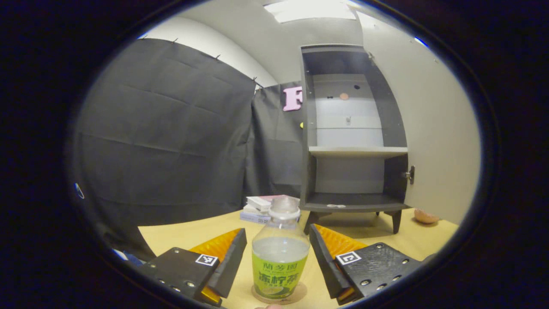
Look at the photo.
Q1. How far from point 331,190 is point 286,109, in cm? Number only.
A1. 99.0

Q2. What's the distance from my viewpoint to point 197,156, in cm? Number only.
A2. 89.3

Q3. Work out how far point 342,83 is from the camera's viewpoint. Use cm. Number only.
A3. 70.7

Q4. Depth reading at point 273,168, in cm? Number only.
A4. 112.1

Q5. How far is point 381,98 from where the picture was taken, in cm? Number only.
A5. 49.7

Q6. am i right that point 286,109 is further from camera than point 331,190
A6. yes

